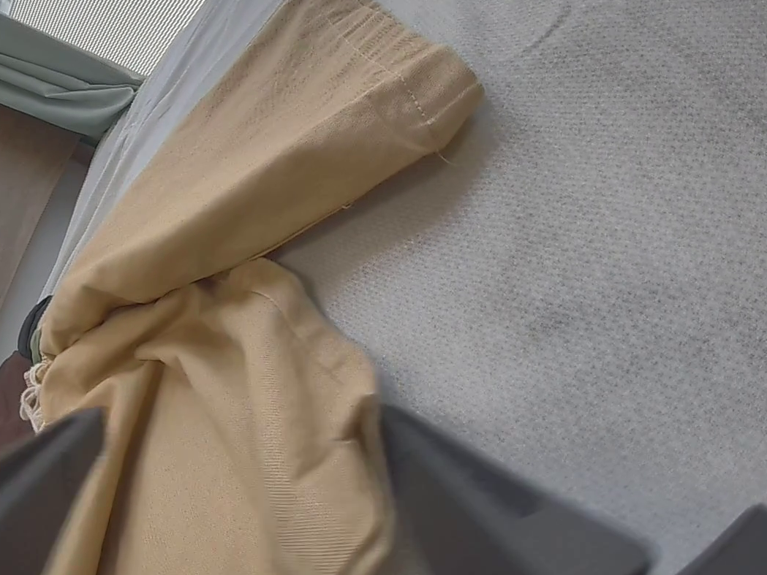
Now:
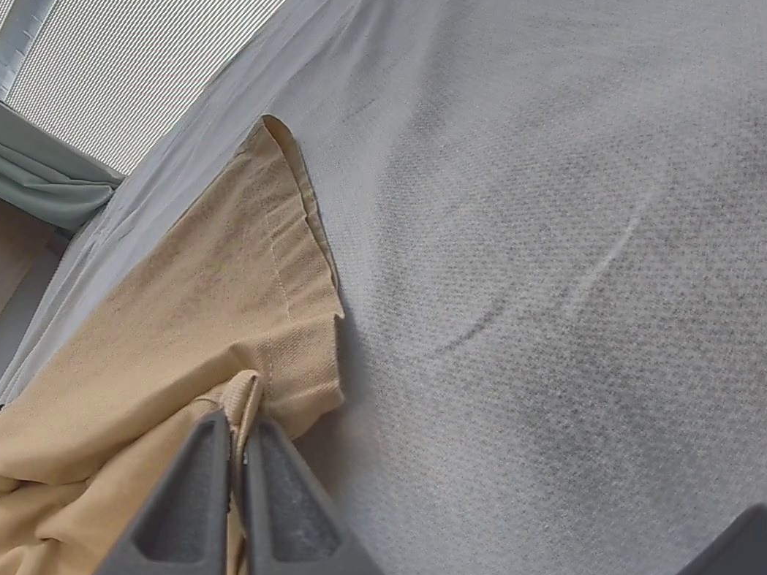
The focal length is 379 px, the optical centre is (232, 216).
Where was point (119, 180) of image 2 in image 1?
[140, 80]
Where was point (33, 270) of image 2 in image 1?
[63, 180]
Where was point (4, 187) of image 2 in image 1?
[25, 101]
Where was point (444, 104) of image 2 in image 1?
out of view
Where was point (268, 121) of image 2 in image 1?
out of view
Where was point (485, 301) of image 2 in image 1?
[554, 12]
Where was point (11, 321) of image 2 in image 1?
[48, 230]
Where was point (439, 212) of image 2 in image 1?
out of view
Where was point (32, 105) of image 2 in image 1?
[43, 16]
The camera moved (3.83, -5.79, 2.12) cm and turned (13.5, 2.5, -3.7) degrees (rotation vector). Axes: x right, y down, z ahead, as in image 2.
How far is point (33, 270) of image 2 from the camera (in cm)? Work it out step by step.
In image 1: (63, 180)
Lens distortion: too large to triangulate
Depth by eye ≈ 118.8 cm
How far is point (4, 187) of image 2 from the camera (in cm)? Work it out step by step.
In image 1: (25, 101)
Lens distortion: too large to triangulate
Depth by eye ≈ 113.8 cm
